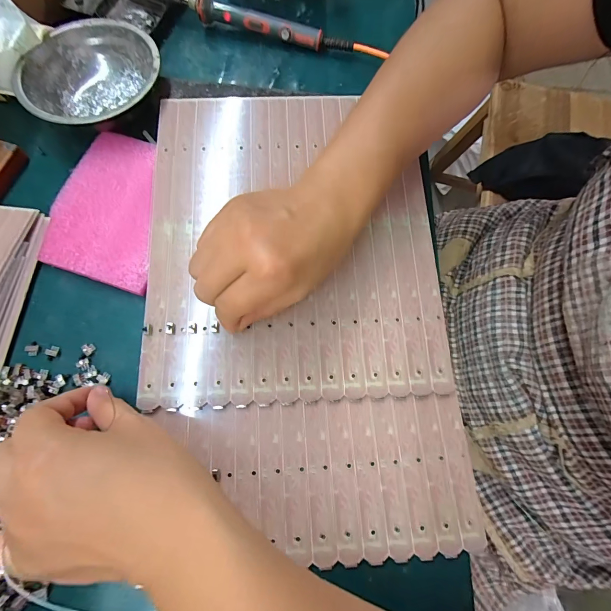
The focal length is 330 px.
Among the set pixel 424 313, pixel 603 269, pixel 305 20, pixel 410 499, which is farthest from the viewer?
pixel 305 20

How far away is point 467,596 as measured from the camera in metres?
0.216

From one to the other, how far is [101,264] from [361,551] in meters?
0.292

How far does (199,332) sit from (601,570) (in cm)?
43.6

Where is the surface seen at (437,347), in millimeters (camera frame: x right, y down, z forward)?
(106, 34, 264)

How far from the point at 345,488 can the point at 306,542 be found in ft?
0.139

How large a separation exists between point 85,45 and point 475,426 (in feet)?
1.784

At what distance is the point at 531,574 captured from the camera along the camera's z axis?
1.033ft

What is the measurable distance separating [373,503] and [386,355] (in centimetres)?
10.5

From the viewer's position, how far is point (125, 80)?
1.137 feet

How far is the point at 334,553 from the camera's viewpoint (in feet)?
0.732

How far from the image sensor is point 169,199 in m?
0.293

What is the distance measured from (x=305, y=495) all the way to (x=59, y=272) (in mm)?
268

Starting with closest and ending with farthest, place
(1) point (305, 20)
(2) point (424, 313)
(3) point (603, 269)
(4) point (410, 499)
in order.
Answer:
1. (3) point (603, 269)
2. (4) point (410, 499)
3. (2) point (424, 313)
4. (1) point (305, 20)

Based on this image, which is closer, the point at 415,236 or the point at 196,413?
the point at 196,413

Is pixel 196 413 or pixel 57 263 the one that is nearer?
pixel 196 413

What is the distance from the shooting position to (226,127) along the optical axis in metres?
0.312

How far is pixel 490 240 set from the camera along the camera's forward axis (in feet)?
1.208

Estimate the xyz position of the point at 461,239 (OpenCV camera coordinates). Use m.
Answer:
(0.186, -0.079, 0.395)

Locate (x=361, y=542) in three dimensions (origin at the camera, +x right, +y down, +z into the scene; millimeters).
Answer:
(38, 161, 225)

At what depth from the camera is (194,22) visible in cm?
36.8

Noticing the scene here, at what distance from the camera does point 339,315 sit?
0.268 metres
